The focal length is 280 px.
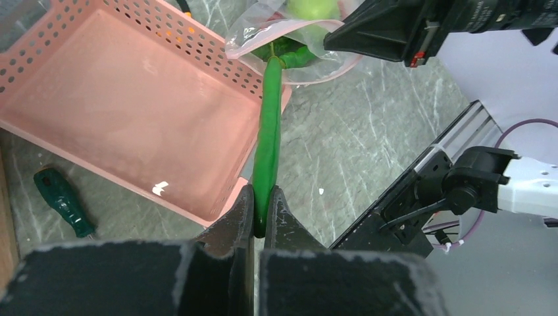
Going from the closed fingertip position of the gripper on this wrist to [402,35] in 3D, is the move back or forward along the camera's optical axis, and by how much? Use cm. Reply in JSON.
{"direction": "forward", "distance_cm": 11.5}

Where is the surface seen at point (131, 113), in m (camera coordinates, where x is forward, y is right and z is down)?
(0.372, -0.194, -0.061)

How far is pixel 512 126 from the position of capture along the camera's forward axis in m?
0.61

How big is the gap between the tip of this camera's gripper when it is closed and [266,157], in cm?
1.9

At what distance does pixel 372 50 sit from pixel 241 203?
240 mm

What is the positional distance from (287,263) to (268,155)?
0.12 m

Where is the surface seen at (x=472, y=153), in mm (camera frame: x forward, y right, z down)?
(408, 281, -9)

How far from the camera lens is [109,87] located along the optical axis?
36.9cm

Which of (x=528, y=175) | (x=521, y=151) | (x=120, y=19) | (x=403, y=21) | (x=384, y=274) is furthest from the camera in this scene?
(x=521, y=151)

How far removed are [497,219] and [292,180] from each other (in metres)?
0.45

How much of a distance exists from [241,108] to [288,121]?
0.08 m

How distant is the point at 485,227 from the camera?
55.0 cm

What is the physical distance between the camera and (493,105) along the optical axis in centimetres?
61.5

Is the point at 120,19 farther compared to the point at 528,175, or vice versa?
the point at 120,19

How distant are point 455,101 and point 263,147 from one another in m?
0.61

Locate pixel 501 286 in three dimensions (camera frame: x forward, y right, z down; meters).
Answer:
(0.531, 0.423, 0.240)

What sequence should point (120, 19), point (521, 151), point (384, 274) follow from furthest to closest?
point (521, 151) → point (120, 19) → point (384, 274)

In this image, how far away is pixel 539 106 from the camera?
1.802 feet

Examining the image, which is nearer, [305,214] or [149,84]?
[149,84]

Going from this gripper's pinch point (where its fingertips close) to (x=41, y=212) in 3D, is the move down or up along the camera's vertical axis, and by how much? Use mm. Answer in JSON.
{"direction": "down", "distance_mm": 42}

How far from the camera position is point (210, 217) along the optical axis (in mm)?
328

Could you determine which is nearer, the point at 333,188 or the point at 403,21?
the point at 403,21

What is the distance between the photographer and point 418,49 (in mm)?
263

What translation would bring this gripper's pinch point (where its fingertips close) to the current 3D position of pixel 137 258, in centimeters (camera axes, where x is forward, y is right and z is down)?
(-11.6, -1.0, -0.6)

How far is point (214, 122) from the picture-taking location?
0.41 metres

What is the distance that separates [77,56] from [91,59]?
16mm

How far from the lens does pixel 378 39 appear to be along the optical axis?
27.2 centimetres
